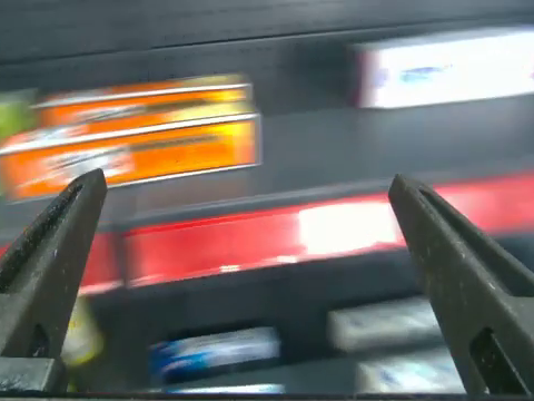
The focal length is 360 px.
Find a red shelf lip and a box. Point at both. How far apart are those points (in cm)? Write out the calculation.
Red shelf lip: at (516, 202), depth ≈ 27.3 cm
Box: at (198, 139), depth ≈ 27.6 cm
Difference in the image plane ≈ 24.6 cm
Depth difference = 27.6 - 27.3 = 0.3 cm
Straight-line distance = √(difference in the image plane² + depth difference²) = √(24.6² + 0.3²) = 24.6 cm
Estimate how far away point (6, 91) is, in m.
0.461
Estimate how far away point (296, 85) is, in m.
0.454
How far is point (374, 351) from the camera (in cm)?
60.2
